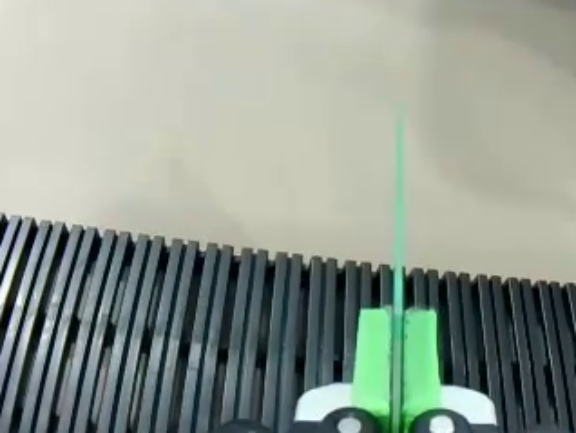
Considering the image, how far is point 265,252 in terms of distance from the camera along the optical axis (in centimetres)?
29.2

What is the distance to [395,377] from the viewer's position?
0.404 ft

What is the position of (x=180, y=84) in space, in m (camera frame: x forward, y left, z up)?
(0.377, 0.065, 0.077)

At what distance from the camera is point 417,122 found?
37.8cm

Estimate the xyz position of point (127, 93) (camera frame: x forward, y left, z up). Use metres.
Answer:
(0.369, 0.095, 0.070)

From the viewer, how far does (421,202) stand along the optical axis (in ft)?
1.125

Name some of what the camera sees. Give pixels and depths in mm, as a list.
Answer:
- black rack (133, 359): 258 mm

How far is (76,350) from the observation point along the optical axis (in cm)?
25.6

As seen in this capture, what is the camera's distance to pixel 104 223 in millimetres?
316

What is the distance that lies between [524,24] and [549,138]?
0.394 feet

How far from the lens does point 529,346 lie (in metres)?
0.276

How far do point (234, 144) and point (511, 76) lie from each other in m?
0.197

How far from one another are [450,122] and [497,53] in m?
0.088

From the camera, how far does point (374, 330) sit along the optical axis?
13.4cm

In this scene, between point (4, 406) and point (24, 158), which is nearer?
point (4, 406)

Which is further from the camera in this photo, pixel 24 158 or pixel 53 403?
pixel 24 158

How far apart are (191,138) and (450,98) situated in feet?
0.533

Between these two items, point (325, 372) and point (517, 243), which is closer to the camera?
point (325, 372)
